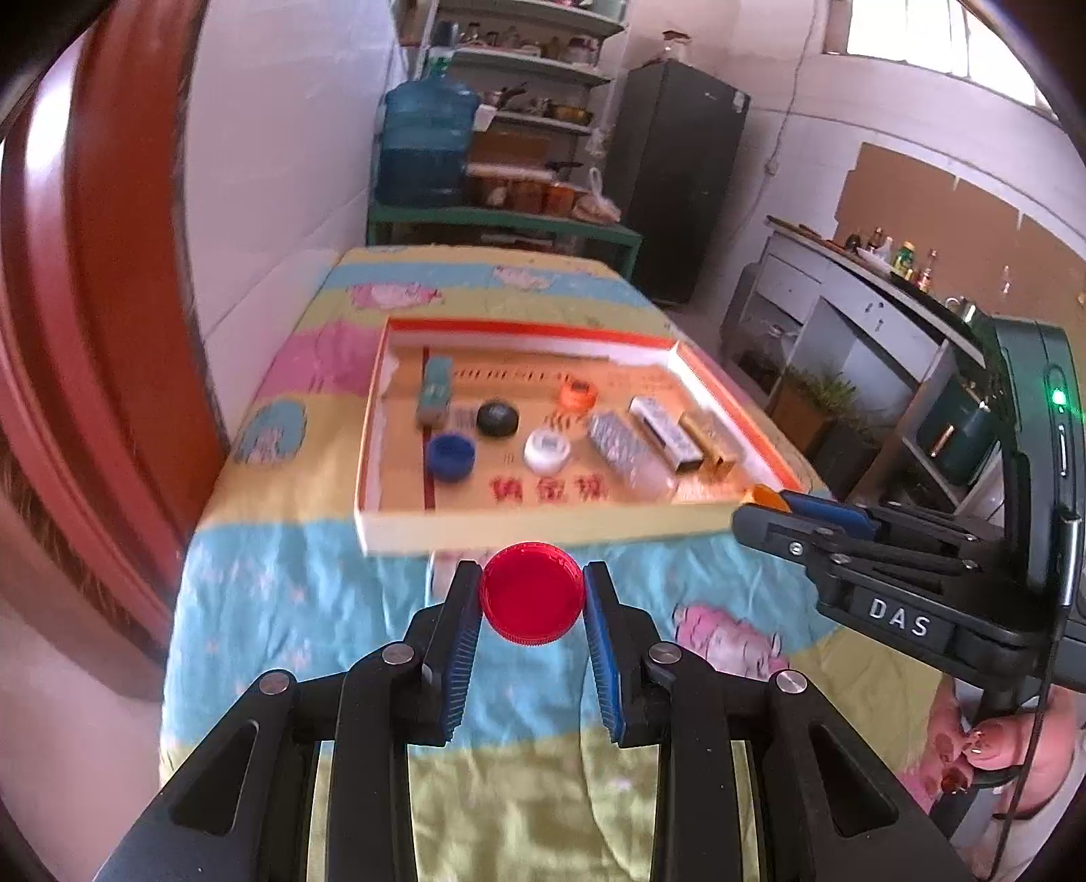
The depth of the orange-rimmed cardboard tray near [529, 353] relative to the blue cap near [450, 454], from the camera's perspective: farther.
Measured along the camera's axes, the move that sends the orange-rimmed cardboard tray near [529, 353] to where the red bottle cap near [533, 586] is comes to 0.5 cm right, 14.2 cm down and 27.5 cm back.
